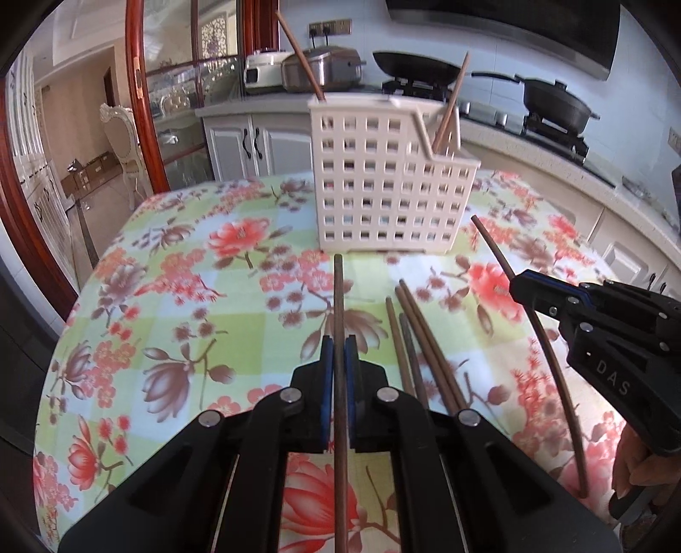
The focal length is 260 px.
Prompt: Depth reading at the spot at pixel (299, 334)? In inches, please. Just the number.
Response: 7.9

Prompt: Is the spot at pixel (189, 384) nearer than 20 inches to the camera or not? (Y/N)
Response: Y.

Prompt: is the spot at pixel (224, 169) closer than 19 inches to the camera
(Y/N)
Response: N.

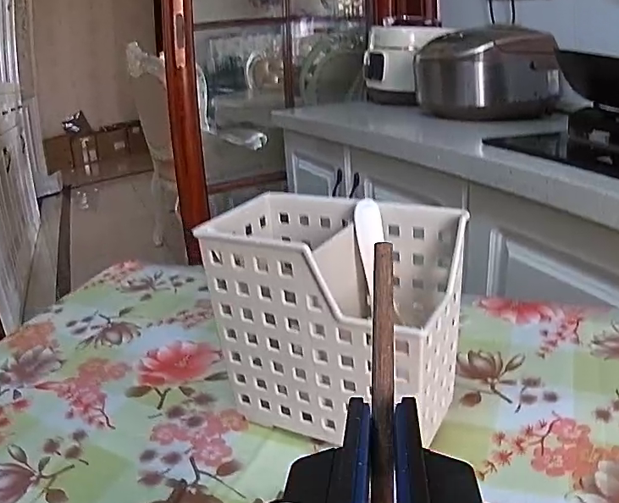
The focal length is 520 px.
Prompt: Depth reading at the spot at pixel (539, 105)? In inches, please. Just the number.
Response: 42.1

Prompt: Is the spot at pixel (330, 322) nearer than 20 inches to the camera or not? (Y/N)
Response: Y.

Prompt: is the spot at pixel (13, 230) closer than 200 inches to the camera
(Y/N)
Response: Y.

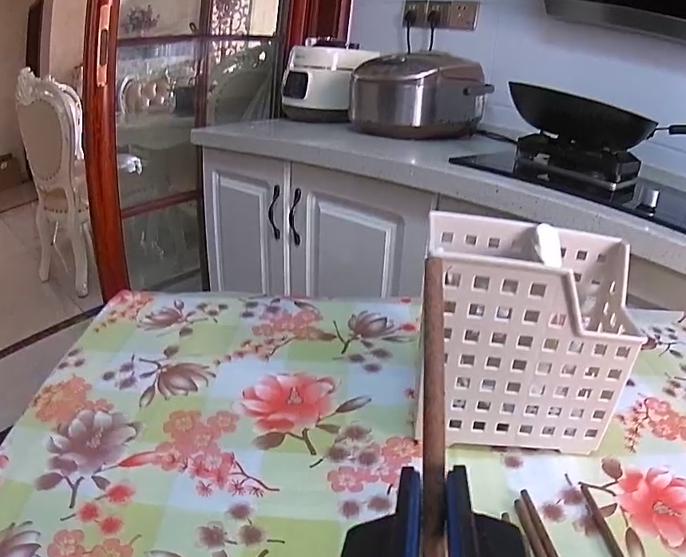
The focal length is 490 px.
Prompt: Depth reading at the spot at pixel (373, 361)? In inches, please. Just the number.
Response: 17.1

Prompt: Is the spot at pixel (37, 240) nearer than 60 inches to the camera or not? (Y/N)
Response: N.

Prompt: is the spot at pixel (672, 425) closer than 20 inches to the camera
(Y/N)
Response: Y.

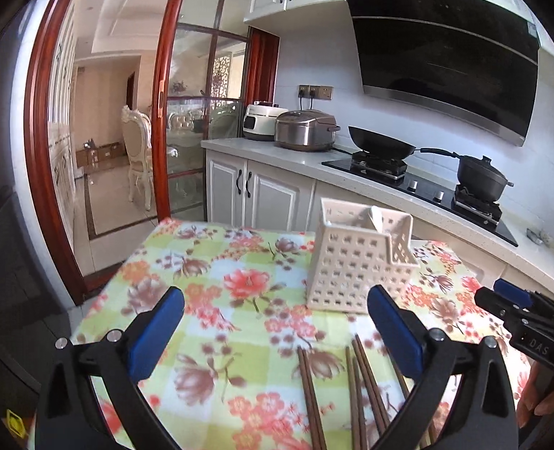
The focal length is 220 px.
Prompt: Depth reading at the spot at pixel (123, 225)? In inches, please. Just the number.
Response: 69.7

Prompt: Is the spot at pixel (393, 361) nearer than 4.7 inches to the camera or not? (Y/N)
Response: N.

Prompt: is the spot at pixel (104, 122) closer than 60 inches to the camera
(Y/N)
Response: N.

